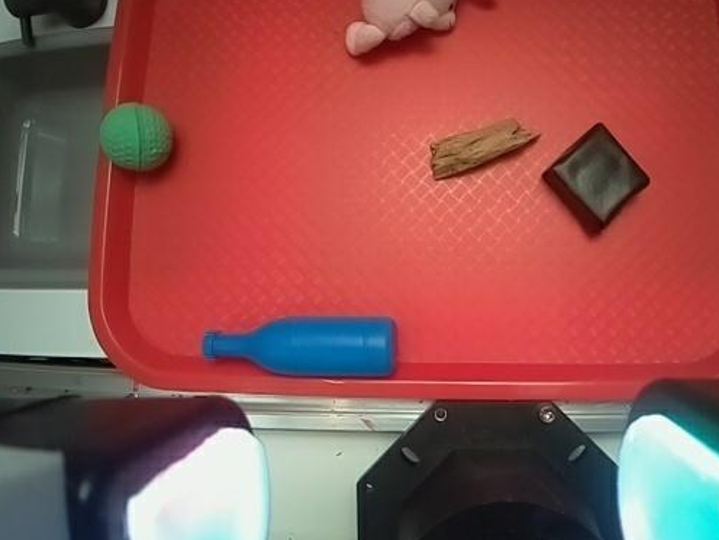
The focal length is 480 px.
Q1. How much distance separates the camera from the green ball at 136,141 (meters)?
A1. That's 0.276 meters.

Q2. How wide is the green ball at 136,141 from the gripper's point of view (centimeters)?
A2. The green ball at 136,141: about 4.2 centimeters.

